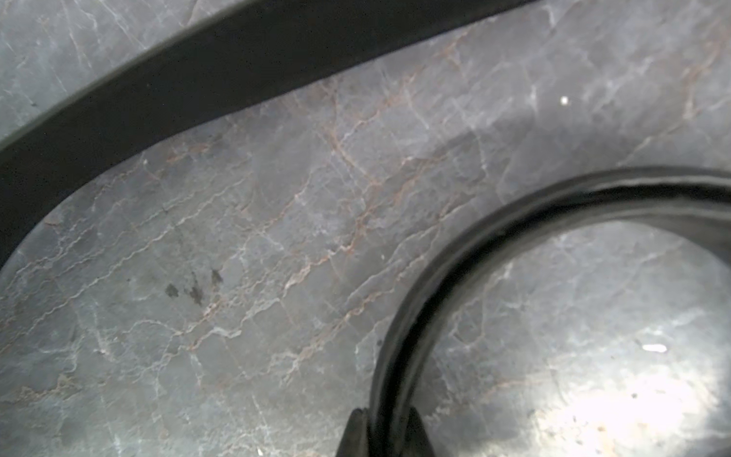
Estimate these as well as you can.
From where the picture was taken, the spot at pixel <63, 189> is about 13.8 cm away.
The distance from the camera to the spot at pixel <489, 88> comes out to 9.9 cm.
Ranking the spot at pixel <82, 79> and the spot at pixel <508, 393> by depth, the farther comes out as the spot at pixel <82, 79>.
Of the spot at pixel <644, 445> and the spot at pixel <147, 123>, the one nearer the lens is the spot at pixel <644, 445>.
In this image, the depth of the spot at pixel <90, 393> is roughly 14.7 cm.
